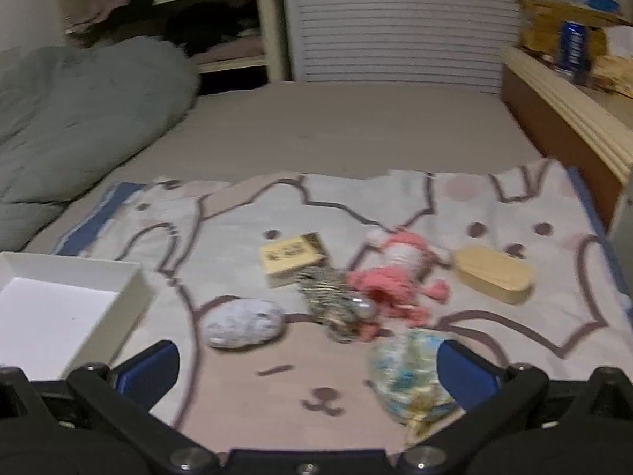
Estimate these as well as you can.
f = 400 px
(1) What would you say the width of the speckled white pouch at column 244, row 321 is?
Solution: approx. 4.8 centimetres
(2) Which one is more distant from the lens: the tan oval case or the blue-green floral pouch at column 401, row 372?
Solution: the tan oval case
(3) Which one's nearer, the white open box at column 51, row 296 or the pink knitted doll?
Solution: the pink knitted doll
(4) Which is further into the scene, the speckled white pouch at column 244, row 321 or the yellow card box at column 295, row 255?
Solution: the yellow card box
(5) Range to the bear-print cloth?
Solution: approx. 55.5 centimetres
